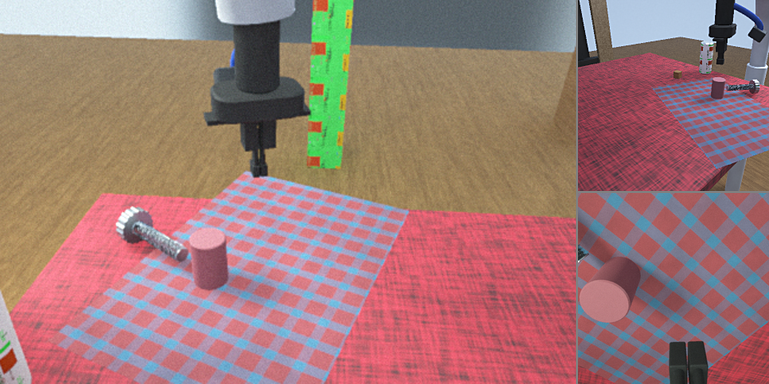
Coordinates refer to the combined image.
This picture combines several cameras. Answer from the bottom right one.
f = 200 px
Prompt: What's the as-the-crow-flies distance from the cylinder @ (611, 290) to the surface at (604, 195)? Use inches. Answer in a sentence.
Response: The segment joining the cylinder @ (611, 290) and the surface at (604, 195) has a length of 3.6 in.

Prompt: What's the as-the-crow-flies distance from the surface at (629, 362) to the surface at (648, 379)? Use inches. Answer in a sentence.
Response: The segment joining the surface at (629, 362) and the surface at (648, 379) has a length of 1.8 in.

Prompt: What's the as-the-crow-flies distance from the surface at (744, 358) to the surface at (741, 317)? Use inches. Answer in a sentence.
Response: The segment joining the surface at (744, 358) and the surface at (741, 317) has a length of 2.9 in.

Prompt: What's the as-the-crow-flies distance from the surface at (627, 257) to the surface at (590, 240)? Use inches. Answer in a sentence.
Response: The segment joining the surface at (627, 257) and the surface at (590, 240) has a length of 1.6 in.

